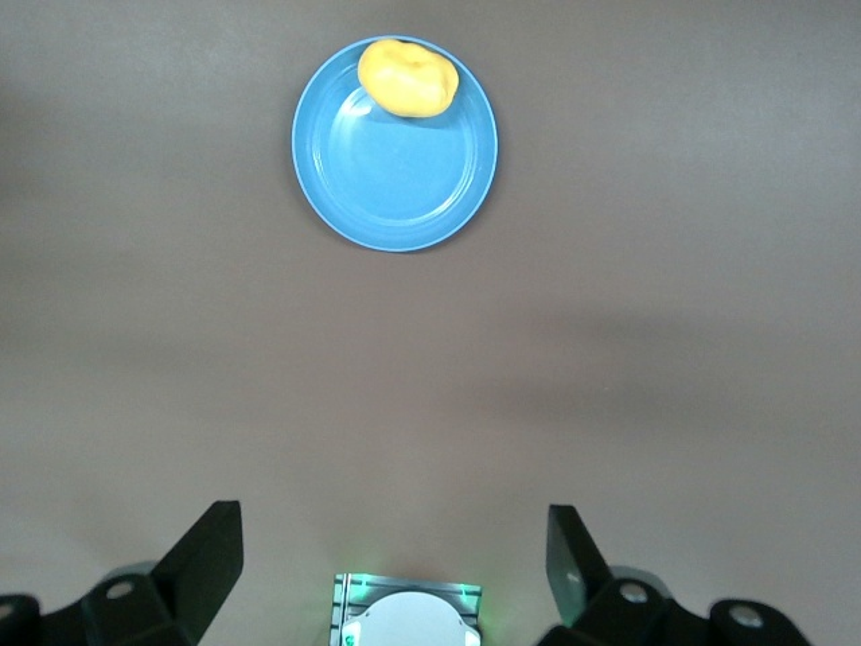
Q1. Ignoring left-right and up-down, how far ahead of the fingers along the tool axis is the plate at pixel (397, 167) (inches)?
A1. roughly 15.2 in

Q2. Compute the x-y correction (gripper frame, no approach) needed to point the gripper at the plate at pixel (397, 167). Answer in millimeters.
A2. 22 mm left and 176 mm up

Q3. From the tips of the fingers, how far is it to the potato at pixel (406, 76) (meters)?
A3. roughly 0.404 m

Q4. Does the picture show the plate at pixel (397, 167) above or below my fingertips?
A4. above

